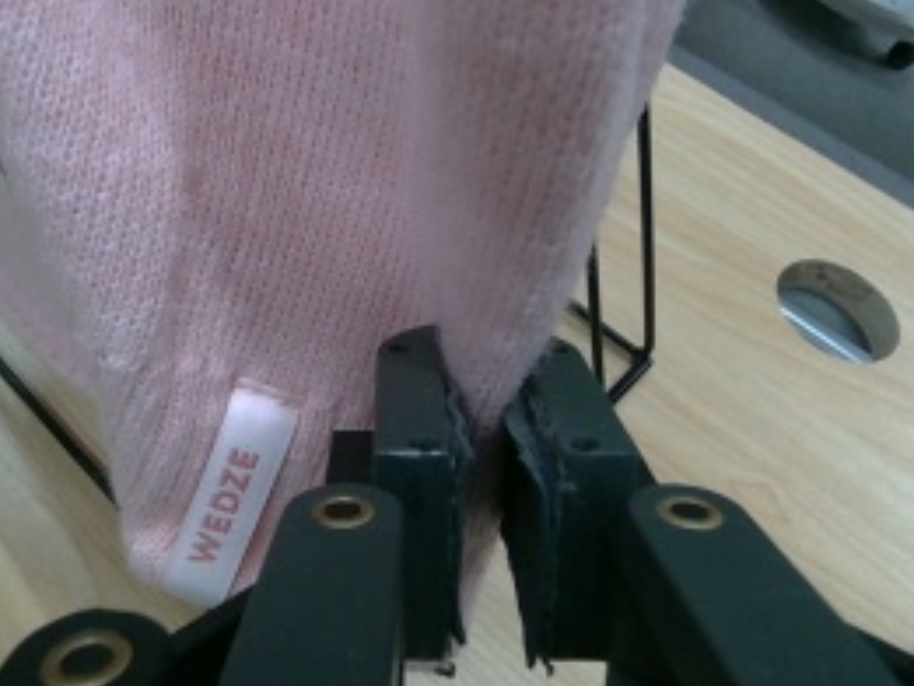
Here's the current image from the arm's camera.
Q: Which one is deeper in the image, the pink hat or the white label?
A: The white label.
